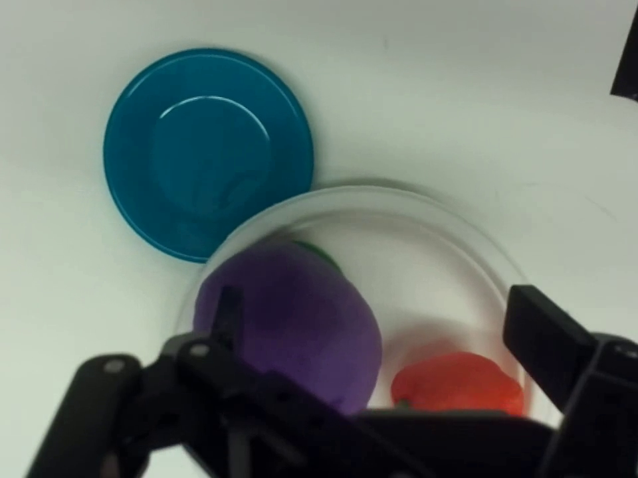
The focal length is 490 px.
For the blue round dish, the width is 3.9in.
